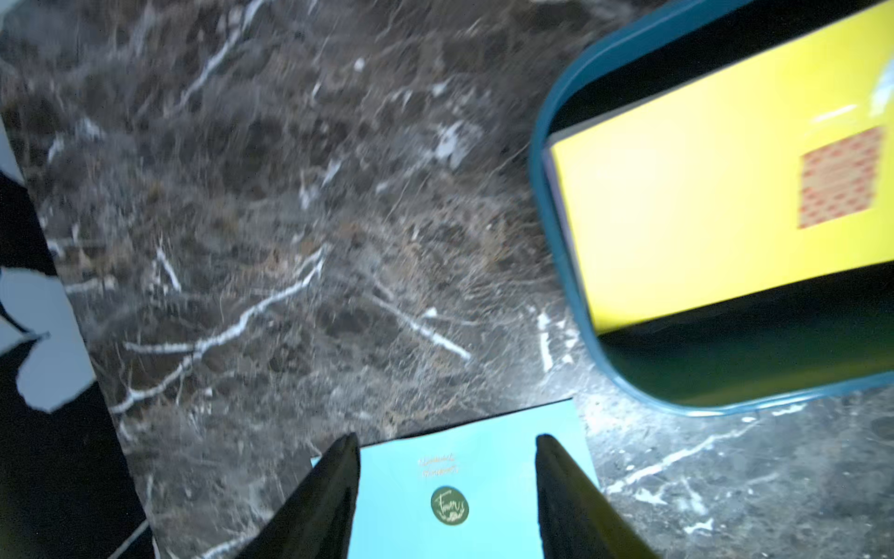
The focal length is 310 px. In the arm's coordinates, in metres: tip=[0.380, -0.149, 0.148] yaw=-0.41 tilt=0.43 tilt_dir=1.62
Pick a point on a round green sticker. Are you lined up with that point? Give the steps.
Round green sticker: at (448, 501)
Going straight down, the gripper lands at: (477, 329)
Error right in the picture ≈ -0.021 m
Error up in the picture ≈ -0.131 m
Picture right, in the arm's axes = (cos(yaw), sin(yaw)) = (cos(-0.41), sin(-0.41)) = (0.917, -0.399)
Picture up, in the arm's axes = (-sin(yaw), cos(yaw)) = (0.399, 0.917)
Move = error right × picture right + error up × picture up = -0.021 × (0.917, -0.399) + (-0.131) × (0.399, 0.917) = (-0.072, -0.112) m
New position = tip + move = (0.380, -0.149) + (-0.072, -0.112) = (0.308, -0.261) m
Distance to move = √((-0.072)² + (-0.112)²) = 0.133 m
Lined up (within 0.02 m)? 0.133 ≥ 0.02, so no
